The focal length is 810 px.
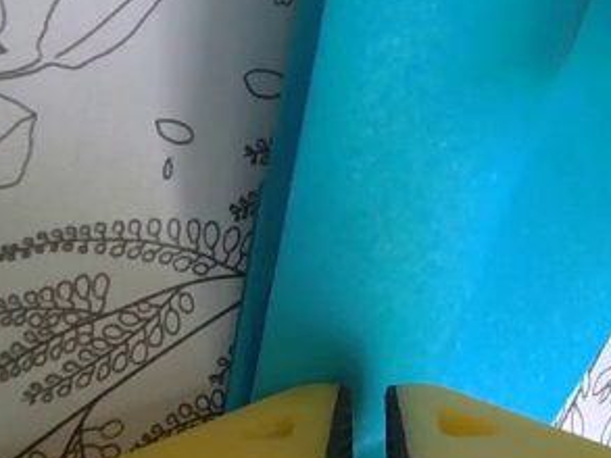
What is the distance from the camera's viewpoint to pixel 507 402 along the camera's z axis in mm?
124

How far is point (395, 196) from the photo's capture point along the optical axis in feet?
0.326

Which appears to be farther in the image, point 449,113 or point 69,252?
point 449,113

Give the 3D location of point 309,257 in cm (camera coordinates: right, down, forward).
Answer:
(0.1, 0.3, 9.4)

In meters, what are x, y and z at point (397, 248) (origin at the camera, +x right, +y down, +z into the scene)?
(0.011, 0.002, 0.101)

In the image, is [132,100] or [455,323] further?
[455,323]

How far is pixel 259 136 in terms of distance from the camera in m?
0.093

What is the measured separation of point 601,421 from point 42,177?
10.7cm

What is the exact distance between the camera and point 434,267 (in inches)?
4.16

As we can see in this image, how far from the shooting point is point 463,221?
0.108m

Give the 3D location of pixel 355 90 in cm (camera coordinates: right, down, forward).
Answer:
(0.6, -1.6, 9.2)

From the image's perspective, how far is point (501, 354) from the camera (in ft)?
0.400

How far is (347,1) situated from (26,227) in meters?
0.041

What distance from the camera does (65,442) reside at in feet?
0.275

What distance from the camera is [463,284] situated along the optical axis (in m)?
0.111

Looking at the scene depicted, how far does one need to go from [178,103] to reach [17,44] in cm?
1.8

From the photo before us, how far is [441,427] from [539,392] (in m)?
0.054

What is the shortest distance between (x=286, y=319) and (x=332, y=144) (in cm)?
2.0

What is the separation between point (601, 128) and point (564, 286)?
0.028m

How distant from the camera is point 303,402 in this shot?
8.7cm
